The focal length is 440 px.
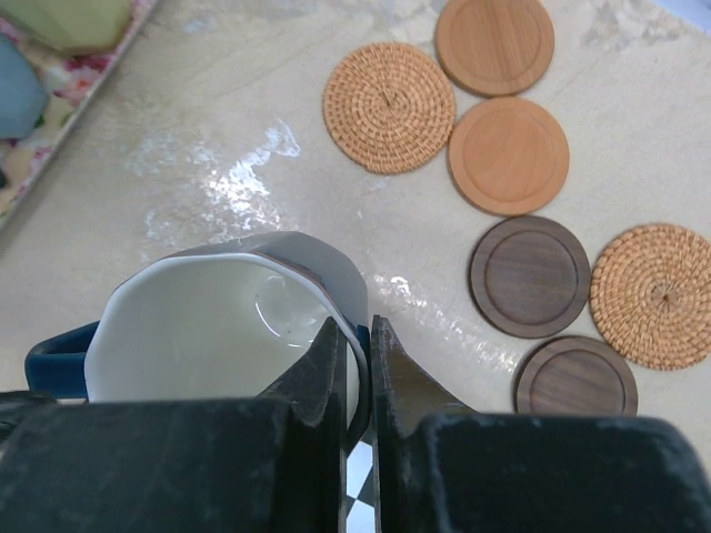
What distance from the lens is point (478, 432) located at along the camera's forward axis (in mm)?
33

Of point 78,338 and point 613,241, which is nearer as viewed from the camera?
point 78,338

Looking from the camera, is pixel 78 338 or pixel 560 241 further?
pixel 560 241

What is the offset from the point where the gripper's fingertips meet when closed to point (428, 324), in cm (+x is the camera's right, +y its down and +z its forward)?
(4.8, 2.0, 17.1)

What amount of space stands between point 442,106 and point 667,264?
205 mm

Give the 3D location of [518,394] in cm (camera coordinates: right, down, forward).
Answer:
(11.0, 8.7, 31.2)

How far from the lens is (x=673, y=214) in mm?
328

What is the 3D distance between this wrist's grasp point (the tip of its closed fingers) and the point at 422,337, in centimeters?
17.8

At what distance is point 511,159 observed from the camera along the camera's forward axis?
0.322 m

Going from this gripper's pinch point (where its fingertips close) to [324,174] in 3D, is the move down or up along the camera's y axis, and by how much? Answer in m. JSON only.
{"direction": "up", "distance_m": 0.091}

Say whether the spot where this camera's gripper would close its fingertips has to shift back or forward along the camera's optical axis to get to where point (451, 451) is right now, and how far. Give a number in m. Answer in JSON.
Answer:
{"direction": "back", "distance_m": 0.118}

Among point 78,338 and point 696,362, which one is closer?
point 78,338

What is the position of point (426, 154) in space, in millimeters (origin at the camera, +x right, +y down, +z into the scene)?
(45, -87, 323)

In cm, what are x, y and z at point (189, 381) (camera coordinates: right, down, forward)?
(-6.5, 4.0, 16.1)

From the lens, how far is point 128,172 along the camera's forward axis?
0.324 m

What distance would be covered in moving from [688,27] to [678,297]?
8.31 inches

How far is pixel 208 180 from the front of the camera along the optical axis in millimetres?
324

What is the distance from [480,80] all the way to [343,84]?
102mm

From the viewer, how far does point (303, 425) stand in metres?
0.043

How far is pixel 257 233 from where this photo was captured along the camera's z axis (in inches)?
12.70

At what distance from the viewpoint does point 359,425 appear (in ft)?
0.394

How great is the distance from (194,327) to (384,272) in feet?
0.580

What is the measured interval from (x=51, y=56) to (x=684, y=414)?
54.1 centimetres

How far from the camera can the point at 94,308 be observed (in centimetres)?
31.7

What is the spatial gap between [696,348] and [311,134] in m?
0.326
